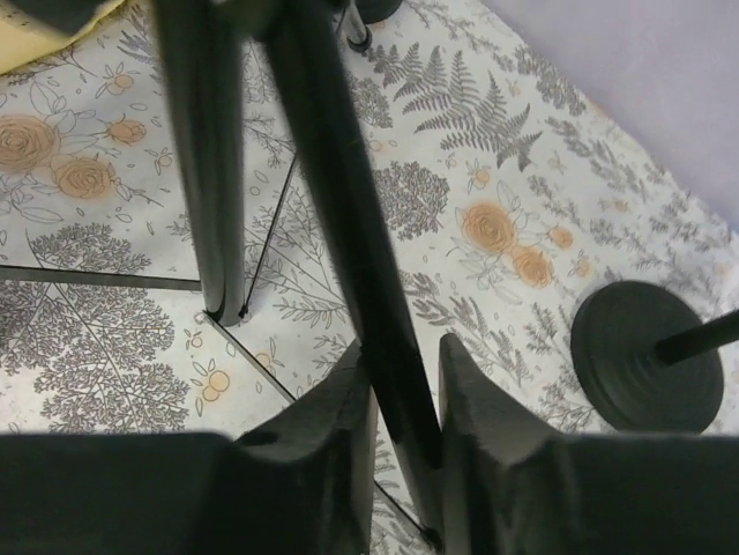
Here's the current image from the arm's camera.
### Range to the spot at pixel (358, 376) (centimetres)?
~10.7 centimetres.

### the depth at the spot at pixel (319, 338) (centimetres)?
~28.9 centimetres.

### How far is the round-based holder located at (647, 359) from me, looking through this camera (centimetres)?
~31.0 centimetres.

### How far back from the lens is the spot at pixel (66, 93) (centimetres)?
~31.6 centimetres.

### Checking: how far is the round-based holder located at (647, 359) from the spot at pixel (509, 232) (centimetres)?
~12.3 centimetres.

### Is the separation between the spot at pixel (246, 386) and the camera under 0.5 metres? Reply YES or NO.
YES.

